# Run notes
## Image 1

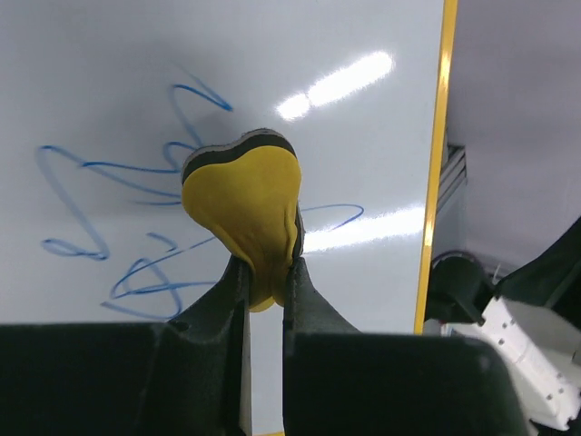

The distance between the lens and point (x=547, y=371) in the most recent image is 0.48 m.
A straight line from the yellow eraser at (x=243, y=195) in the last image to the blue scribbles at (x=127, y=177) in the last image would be 0.09 m long.
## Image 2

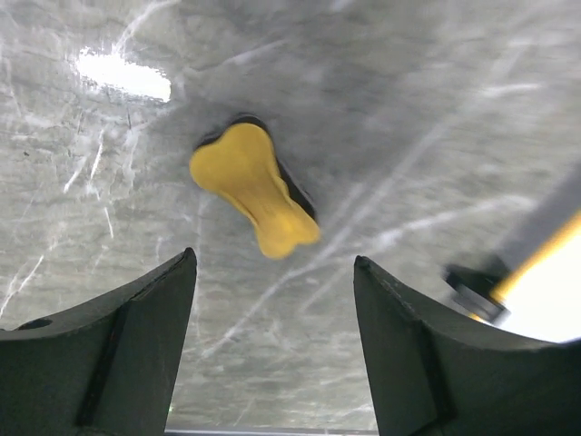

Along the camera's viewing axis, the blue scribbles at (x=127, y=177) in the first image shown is 0.17 m out.
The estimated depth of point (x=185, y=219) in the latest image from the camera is 0.19 m.
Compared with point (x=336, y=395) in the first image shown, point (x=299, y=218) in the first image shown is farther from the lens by 0.10 m.
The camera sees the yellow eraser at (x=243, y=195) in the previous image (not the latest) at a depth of 0.11 m.
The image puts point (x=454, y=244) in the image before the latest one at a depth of 0.78 m.
